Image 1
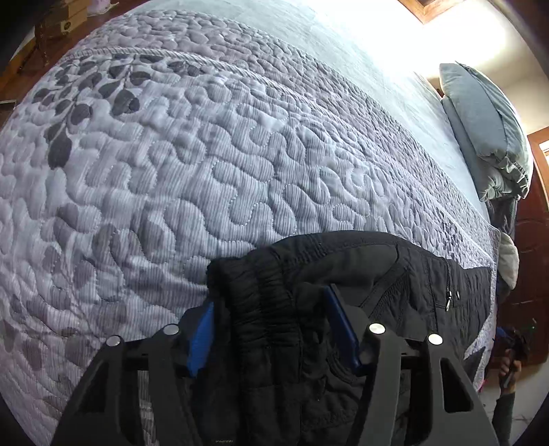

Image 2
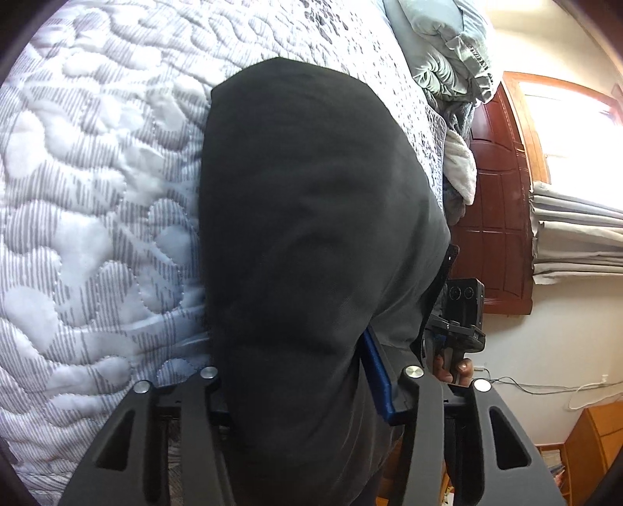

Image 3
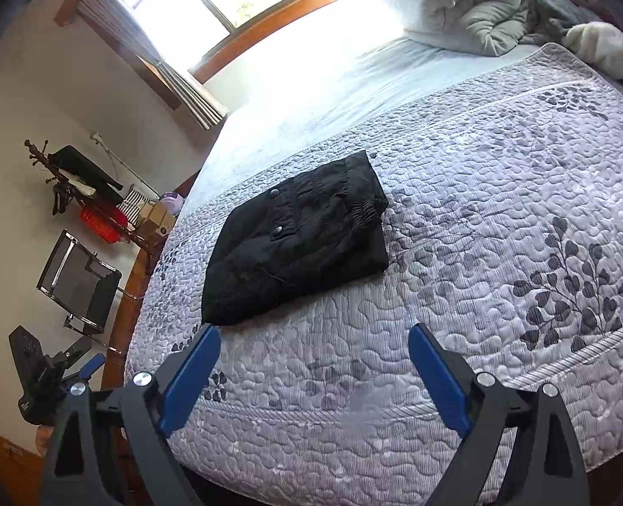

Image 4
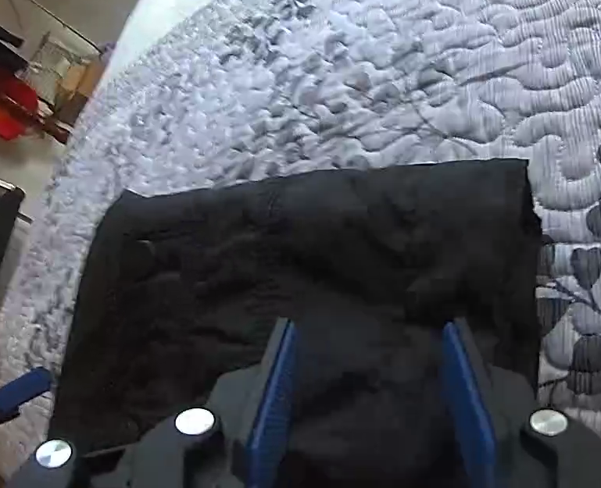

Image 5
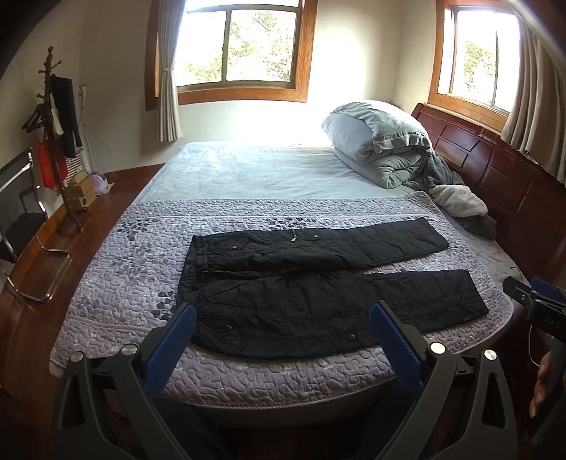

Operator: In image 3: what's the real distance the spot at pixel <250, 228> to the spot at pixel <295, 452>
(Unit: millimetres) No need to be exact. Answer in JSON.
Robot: {"value_mm": 358}
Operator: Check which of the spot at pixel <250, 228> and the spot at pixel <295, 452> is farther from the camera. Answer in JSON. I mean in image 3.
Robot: {"value": "spot at pixel <250, 228>"}
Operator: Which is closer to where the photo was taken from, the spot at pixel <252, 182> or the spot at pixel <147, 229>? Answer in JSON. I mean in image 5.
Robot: {"value": "spot at pixel <147, 229>"}
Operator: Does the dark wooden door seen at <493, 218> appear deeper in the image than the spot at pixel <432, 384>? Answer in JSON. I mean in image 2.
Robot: {"value": true}
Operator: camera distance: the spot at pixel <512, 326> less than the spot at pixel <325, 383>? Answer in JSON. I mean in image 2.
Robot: {"value": false}
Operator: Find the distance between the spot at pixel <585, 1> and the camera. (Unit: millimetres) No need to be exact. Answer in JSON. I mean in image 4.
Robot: {"value_mm": 218}
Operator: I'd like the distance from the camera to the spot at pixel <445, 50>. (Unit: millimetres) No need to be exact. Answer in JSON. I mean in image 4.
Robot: {"value_mm": 287}
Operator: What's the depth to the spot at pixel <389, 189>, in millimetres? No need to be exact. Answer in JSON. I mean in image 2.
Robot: {"value_mm": 89}
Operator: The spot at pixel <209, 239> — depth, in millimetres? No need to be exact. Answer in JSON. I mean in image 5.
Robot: {"value_mm": 642}
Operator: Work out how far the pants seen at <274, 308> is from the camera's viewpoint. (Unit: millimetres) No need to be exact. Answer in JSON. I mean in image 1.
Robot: {"value_mm": 111}
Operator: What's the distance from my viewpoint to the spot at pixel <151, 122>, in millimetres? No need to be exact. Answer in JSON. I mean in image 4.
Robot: {"value_mm": 630}
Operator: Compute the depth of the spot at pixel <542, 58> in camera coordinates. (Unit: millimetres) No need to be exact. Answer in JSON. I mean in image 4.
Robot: {"value_mm": 227}
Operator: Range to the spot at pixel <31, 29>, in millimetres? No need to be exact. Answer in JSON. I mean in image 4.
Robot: {"value_mm": 2199}
